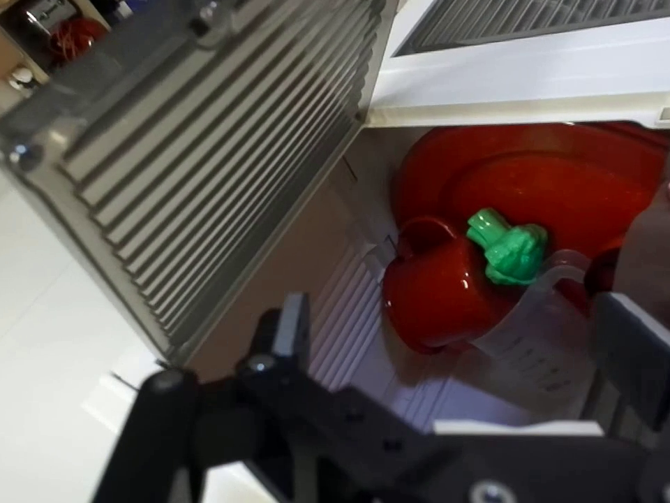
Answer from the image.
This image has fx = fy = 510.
From where the picture was taken, the cabinet door at pixel (218, 175) is about 19.7 cm away.
Going straight from the spot at (31, 29) to the spot at (643, 378) covers 223.2 cm.
Seen from the camera, the spot at (423, 20) lies at a depth of 39.3 cm.
In this photo, of the spot at (130, 438) and the spot at (643, 378), the one closer to the camera is the spot at (130, 438).
The spot at (497, 237) appears at a camera distance of 37.4 cm.
In camera coordinates, the spot at (31, 29) has a depth of 185.6 cm.
Taking depth into account, the cabinet door at pixel (218, 175) and the spot at (130, 438) are 12.2 cm apart.
